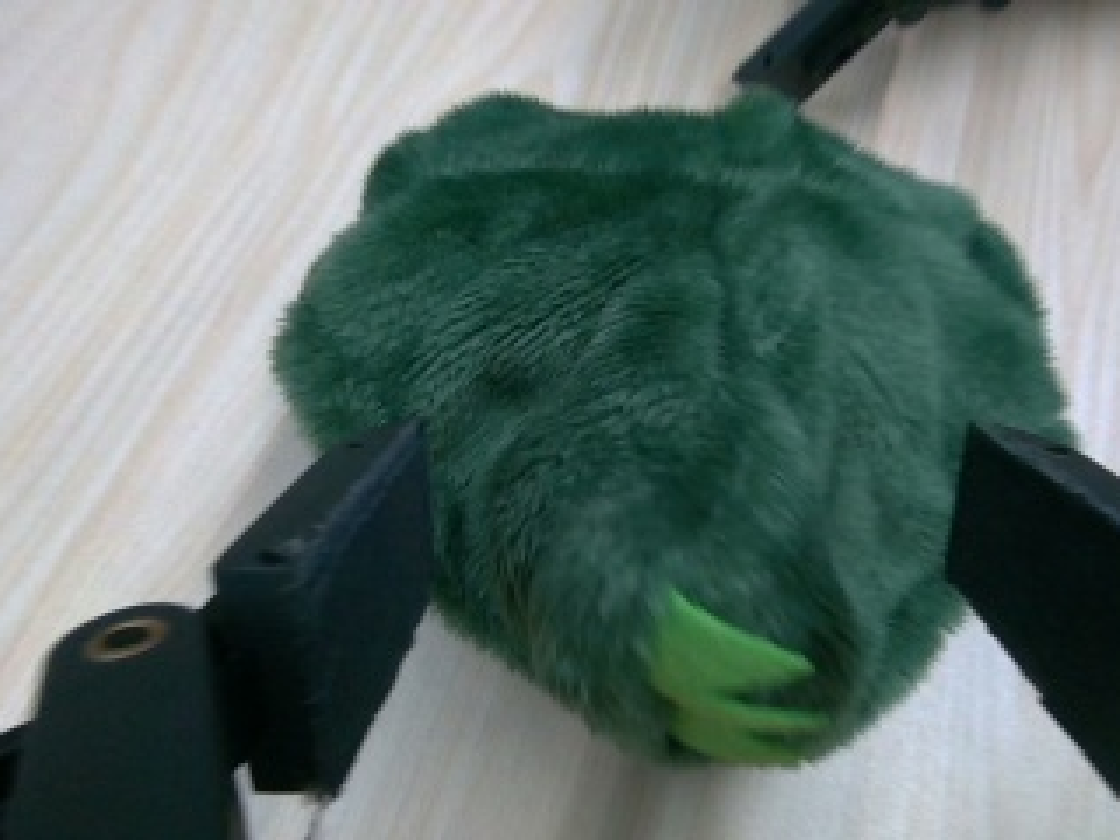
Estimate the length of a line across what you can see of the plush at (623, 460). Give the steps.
Real size ~ 12.1 cm
Edges: (501, 657), (826, 133)
Size in pixels = sqrt((826 - 501)**2 + (657 - 133)**2) = 617 px
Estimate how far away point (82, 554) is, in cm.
17.4
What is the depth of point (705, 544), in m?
0.116
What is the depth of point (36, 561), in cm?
17.3
